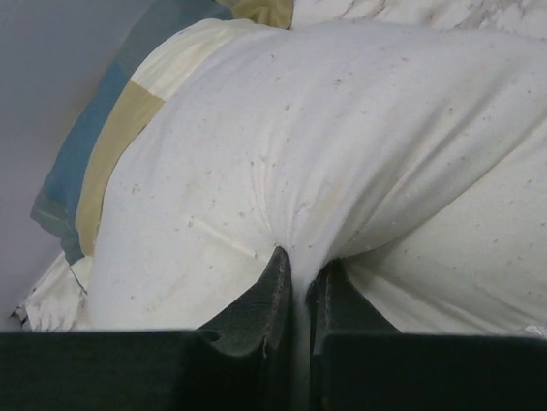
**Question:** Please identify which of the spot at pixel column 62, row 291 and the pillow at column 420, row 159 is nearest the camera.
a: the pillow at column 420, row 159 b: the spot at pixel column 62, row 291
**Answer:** a

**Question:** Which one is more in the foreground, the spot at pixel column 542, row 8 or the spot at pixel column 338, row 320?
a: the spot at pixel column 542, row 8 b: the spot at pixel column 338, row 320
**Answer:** b

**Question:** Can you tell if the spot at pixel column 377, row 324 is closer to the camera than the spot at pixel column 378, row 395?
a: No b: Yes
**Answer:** a

